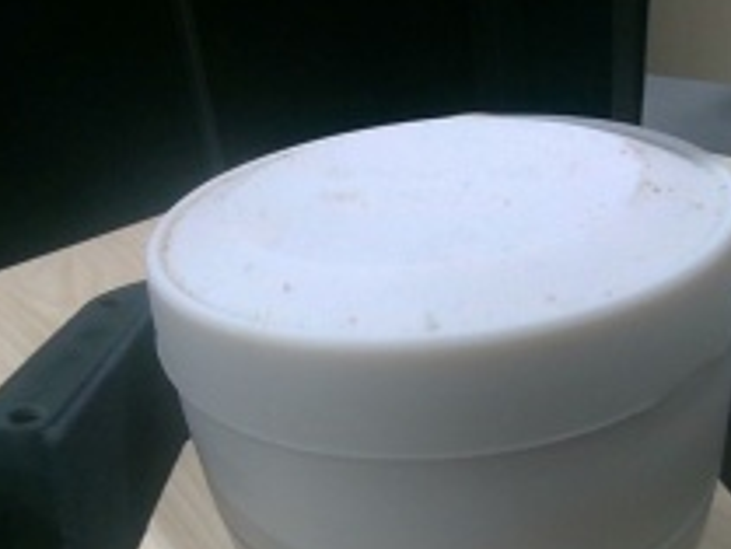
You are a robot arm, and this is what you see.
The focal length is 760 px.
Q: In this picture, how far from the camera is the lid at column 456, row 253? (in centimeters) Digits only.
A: 7.1
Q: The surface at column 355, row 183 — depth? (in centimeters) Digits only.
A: 8.9
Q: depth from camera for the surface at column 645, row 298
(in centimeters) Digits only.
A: 6.2
